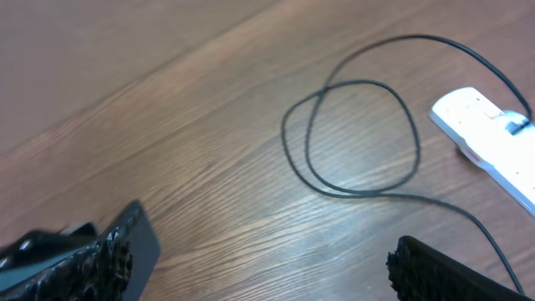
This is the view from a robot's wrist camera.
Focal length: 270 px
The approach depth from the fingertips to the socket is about 8.6 inches.
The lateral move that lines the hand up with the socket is 10.4 inches to the right.
